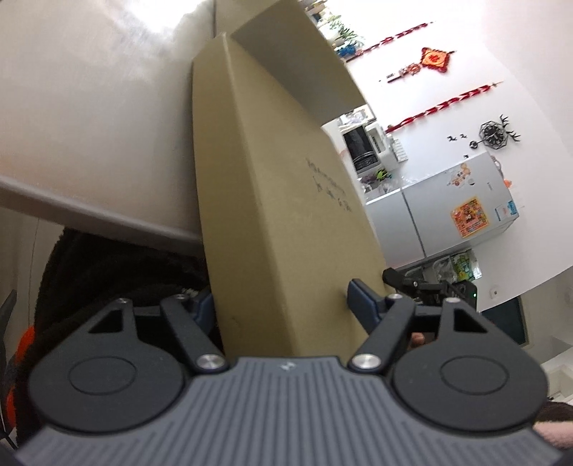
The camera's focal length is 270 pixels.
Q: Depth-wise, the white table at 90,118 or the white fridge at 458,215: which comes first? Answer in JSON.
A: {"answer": "white table"}
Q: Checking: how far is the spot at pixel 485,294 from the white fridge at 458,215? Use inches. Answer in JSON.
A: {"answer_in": 28.9}
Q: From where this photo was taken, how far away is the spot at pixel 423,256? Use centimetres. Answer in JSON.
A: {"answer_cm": 156.1}
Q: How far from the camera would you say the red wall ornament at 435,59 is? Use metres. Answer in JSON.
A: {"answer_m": 2.308}
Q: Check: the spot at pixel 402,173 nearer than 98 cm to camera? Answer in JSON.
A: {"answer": false}
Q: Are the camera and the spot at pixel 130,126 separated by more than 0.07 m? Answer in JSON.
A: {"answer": true}
